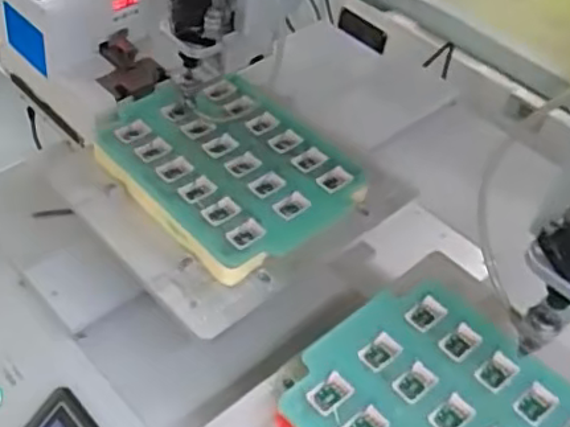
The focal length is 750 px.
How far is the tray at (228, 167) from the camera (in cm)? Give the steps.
Edge pixels: (154, 88), (309, 242)
Physical size: about 20.4 cm
Size in the image = sqrt((309 - 154)^2 + (242 - 88)^2) = 218 px
Depth = focal length * physical size / size in the image = 750 * 20.4 / 218 = 70.2 cm
